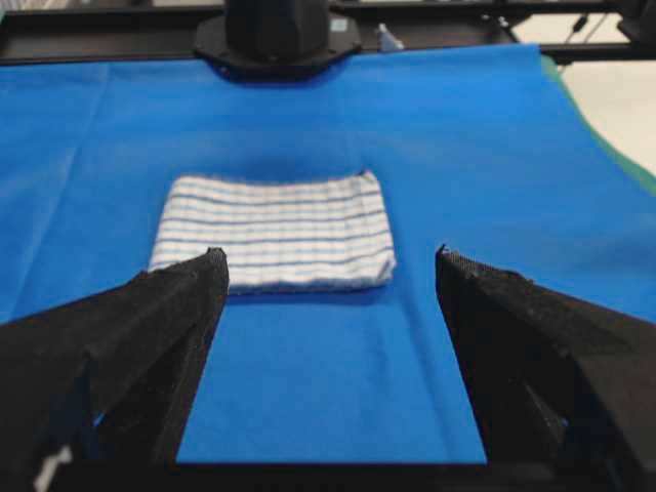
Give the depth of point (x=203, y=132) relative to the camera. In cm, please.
~65.8 cm
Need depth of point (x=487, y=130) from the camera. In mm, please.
~657 mm
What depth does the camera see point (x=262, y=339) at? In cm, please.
~44.6 cm
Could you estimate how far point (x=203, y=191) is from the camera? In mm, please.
~561 mm
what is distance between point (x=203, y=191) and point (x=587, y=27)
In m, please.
~0.710 m
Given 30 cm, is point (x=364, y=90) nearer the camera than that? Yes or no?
no
